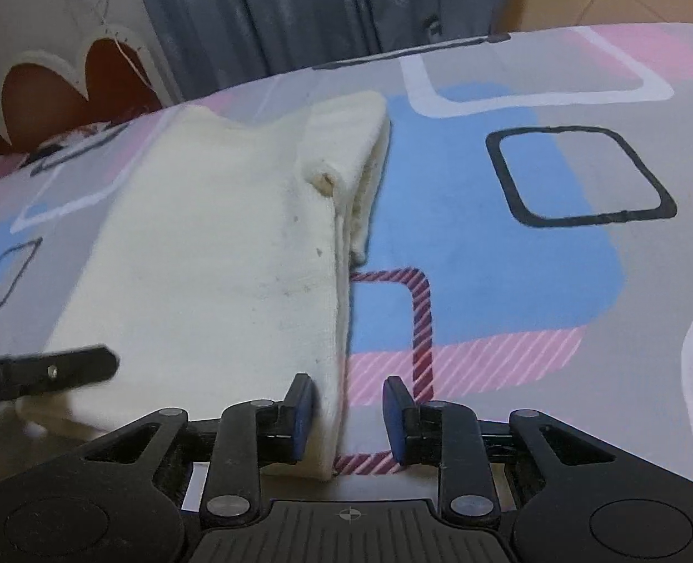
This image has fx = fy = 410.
Give an estimate of the distance between the small cream knit garment at column 217, row 247 and the heart-shaped headboard at column 71, row 90. (Unit: cm) Spell it out.
Answer: one hundred seventy-seven centimetres
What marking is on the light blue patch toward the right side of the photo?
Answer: There is a dark outline of a square with rounded corners, partly overlapping the blue patch.
How far from the camera would you say the small cream knit garment at column 217, row 247 is? (Unit: cm) Spell it out.
Answer: twenty centimetres
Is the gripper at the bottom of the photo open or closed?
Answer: It is open.
Could you figure out which of pixel column 522, row 264 and pixel column 416, row 15 is farther away?
Answer: pixel column 416, row 15
If you measured from the camera, would the patterned bed sheet at column 544, row 257 or the heart-shaped headboard at column 71, row 90 be closer?
Answer: the patterned bed sheet
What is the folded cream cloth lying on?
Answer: It is lying on what looks like a bed covered with a colorful printed sheet.
